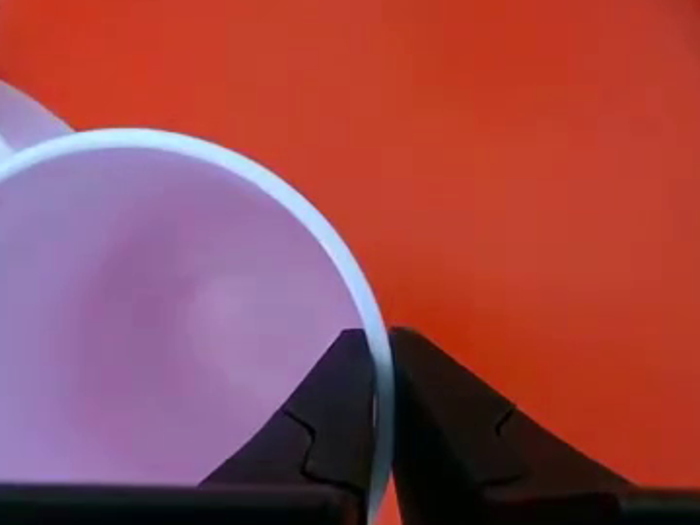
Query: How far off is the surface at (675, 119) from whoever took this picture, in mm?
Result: Somewhere near 231 millimeters.
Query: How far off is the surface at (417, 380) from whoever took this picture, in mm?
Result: Somewhere near 85 millimeters.
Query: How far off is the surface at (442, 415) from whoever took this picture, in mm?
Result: Somewhere near 75 millimeters.
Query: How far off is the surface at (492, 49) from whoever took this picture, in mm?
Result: Somewhere near 258 millimeters.
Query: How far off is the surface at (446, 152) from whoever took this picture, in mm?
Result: Somewhere near 259 millimeters.
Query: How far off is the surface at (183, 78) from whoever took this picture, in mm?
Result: Somewhere near 312 millimeters.
